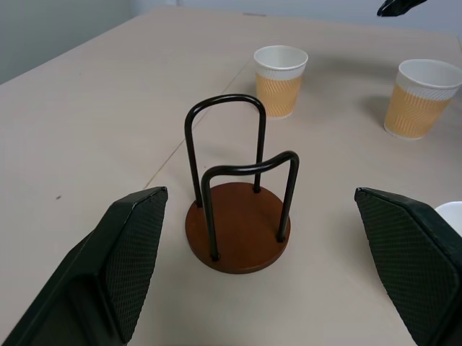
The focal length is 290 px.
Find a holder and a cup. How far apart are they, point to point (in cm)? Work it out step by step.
Holder: pixel (249, 231), depth ~ 27.5 cm
Cup: pixel (273, 73), depth ~ 35.7 cm
Gap across the image ~ 18.6 cm
Depth gap = 35.7 - 27.5 = 8.2 cm
Distance = sqrt(gap across the image**2 + depth gap**2) = sqrt(18.6**2 + 8.2**2) = 20.3 cm
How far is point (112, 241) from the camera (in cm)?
6.4
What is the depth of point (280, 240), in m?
0.264
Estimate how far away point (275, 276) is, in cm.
25.2
